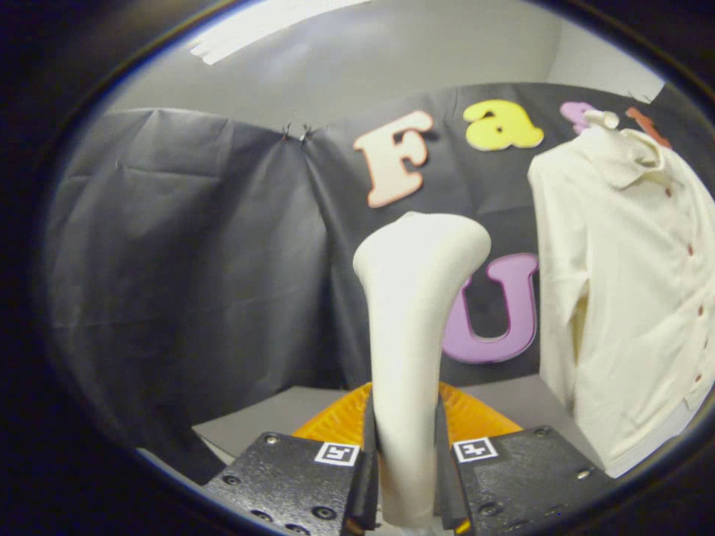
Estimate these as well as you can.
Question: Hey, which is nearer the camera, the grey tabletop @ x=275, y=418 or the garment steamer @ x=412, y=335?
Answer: garment steamer

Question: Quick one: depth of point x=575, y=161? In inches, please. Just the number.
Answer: 7.5

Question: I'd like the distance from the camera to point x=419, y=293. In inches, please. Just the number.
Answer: 4.5

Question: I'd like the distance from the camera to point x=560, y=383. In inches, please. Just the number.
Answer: 7.4

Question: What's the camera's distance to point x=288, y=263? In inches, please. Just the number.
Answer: 23.7

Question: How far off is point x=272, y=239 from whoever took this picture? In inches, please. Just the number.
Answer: 24.2

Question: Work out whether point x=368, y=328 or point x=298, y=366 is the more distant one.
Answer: point x=368, y=328

